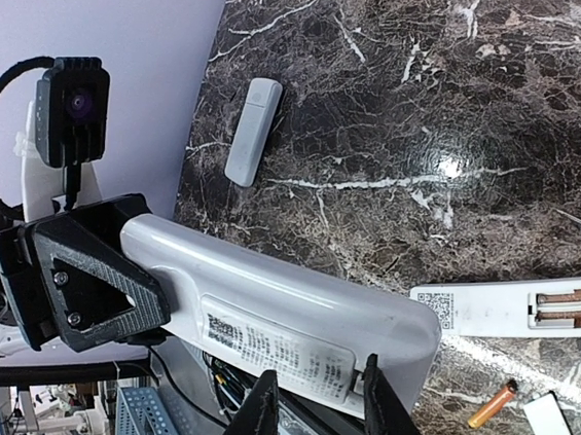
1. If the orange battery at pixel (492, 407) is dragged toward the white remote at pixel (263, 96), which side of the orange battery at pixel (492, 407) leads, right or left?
left
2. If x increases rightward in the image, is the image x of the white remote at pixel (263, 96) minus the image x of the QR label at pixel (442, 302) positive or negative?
negative
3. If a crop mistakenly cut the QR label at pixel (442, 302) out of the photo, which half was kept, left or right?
left
